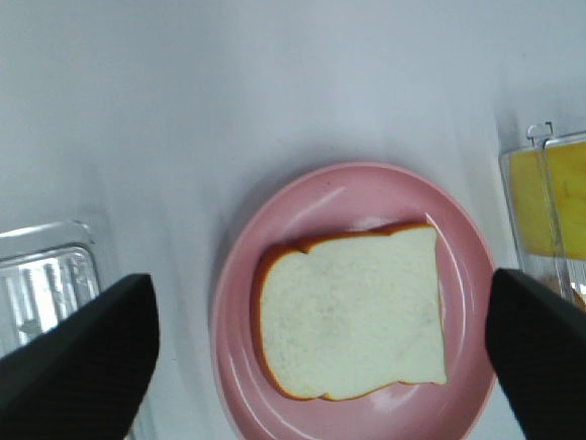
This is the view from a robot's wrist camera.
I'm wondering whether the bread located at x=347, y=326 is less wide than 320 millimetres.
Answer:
Yes
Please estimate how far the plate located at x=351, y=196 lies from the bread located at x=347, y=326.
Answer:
approx 86 millimetres
